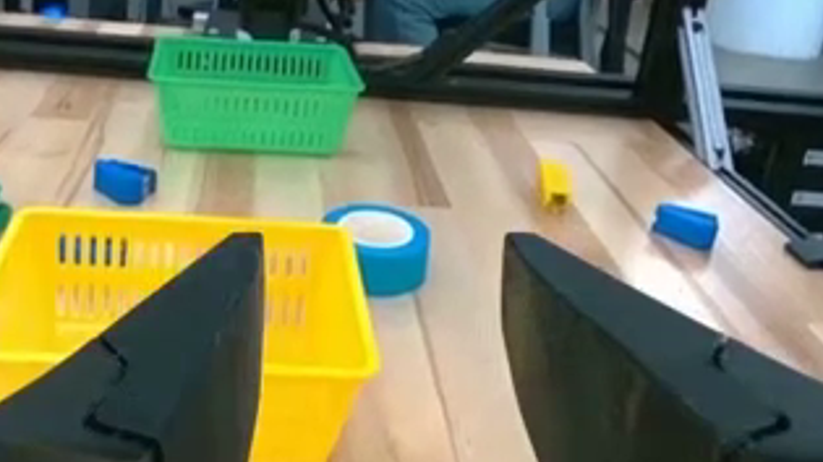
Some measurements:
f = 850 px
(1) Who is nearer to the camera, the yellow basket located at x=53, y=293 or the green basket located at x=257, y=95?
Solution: the yellow basket
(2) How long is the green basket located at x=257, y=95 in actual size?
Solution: 14.1 centimetres
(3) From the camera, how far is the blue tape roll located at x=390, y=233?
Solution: 47.1 centimetres
